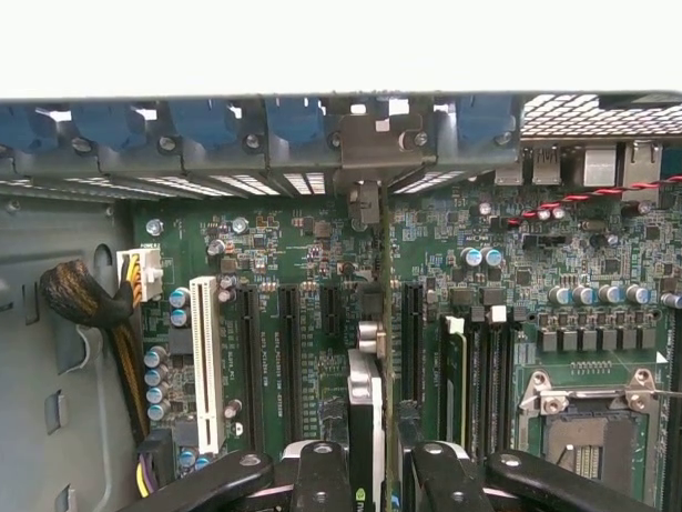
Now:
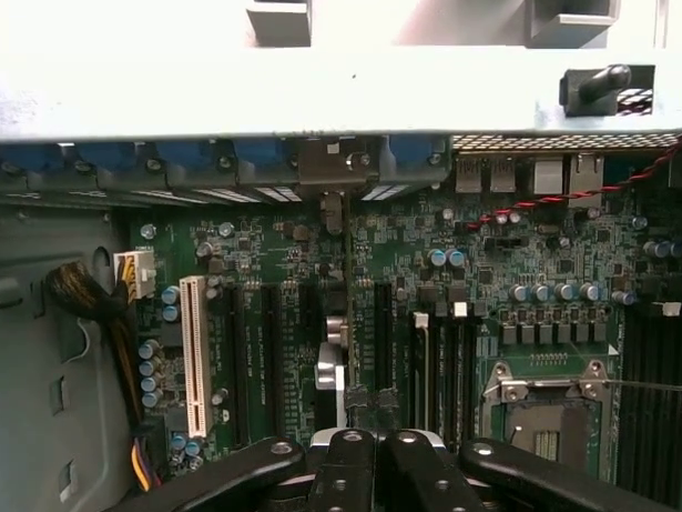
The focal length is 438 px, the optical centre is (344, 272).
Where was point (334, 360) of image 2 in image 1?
[367, 370]
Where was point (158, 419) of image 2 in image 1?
[164, 433]
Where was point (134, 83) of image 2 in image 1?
[149, 23]
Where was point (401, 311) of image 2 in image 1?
[432, 315]
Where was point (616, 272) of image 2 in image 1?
[665, 273]
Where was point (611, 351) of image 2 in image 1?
[659, 359]
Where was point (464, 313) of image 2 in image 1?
[502, 318]
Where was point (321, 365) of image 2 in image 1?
[354, 377]
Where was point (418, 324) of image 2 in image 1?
[453, 330]
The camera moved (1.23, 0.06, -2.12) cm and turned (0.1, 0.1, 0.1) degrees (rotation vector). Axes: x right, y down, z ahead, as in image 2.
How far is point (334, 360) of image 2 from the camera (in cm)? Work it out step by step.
Same point in image 1: (367, 370)
Lens distortion: small
With the camera's turn undone = (367, 370) rotated by (-0.1, -0.1, -0.1) degrees = (366, 371)
Disparity in x = 366 - 334 = 32 px
Pixels from centre = 366 - 344 = 22 px
Depth = (focal length * move right - pixels from centre * move ahead) / disparity = (438 * 1.23 - 22 * (-2.12)) / 32 = (538.74 - (-46.64)) / 32 = 585.38 / 32 = 18.3 cm
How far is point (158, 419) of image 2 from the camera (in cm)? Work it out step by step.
Same point in image 1: (164, 433)
Lens distortion: small
With the camera's turn undone = (164, 433) rotated by (-0.1, -0.1, -0.1) degrees = (163, 434)
Disparity in y = 434 - 419 = 15 px
Pixels from centre = 434 - 272 = 162 px
Depth = (focal length * move down - pixels from centre * move ahead) / disparity = (438 * 0.06 - 162 * (-2.12)) / 15 = (26.28 - (-343.44)) / 15 = 369.72 / 15 = 24.6 cm
